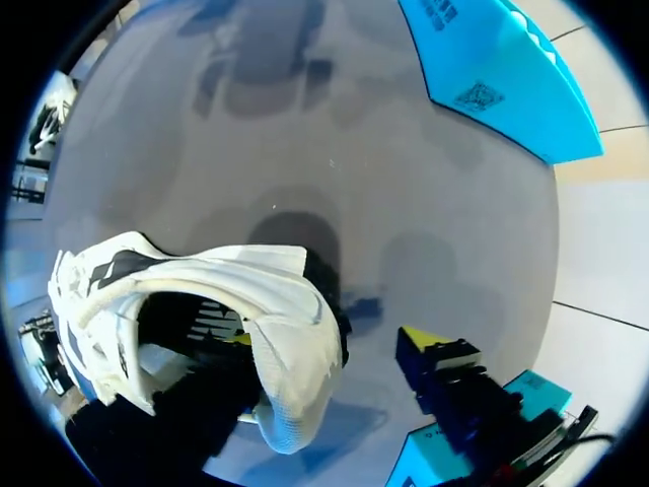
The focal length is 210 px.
Work out how far the surface at <303, 222> is from the camera's viewpoint. Answer in mm. A rough figure will do.
Answer: 157 mm
How much distance separates the camera from the surface at <369, 246>? Answer in mm. A rough figure will do.
Answer: 168 mm
What depth does the camera see the surface at <382, 203> at? Answer in mm. A rough figure will do.
Answer: 168 mm
